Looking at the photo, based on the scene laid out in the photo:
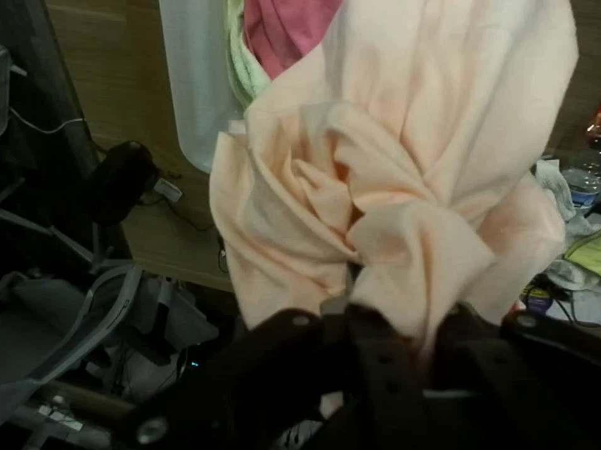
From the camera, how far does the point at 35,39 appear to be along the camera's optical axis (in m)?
1.829

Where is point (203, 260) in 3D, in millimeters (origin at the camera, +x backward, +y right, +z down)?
(-1286, -271, 101)

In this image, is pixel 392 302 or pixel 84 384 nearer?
pixel 392 302

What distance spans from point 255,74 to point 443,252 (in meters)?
0.370

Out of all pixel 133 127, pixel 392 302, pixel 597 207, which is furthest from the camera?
pixel 133 127

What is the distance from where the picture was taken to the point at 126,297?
183.9 centimetres

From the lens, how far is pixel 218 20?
0.456m

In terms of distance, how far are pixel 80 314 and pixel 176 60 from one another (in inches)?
79.17

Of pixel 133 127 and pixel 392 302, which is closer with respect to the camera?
pixel 392 302

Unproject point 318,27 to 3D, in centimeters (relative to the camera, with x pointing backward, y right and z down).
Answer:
(-39.8, 1.5, -17.1)

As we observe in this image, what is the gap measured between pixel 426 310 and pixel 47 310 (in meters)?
2.559

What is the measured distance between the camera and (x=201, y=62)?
18.07 inches

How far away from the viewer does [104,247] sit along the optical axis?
2.610 m

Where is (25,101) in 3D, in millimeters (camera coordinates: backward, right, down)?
(-2094, -1254, -564)

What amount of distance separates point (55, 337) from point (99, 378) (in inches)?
18.58

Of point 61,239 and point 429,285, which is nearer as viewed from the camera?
point 429,285

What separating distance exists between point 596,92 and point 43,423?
3.154m

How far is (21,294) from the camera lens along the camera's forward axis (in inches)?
89.16

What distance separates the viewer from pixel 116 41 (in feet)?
2.793

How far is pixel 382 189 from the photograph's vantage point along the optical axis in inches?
5.76

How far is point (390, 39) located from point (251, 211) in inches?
2.91

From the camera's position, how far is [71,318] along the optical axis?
225.9cm

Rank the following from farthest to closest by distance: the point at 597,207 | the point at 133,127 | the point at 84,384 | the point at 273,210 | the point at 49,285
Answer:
the point at 84,384, the point at 49,285, the point at 133,127, the point at 597,207, the point at 273,210
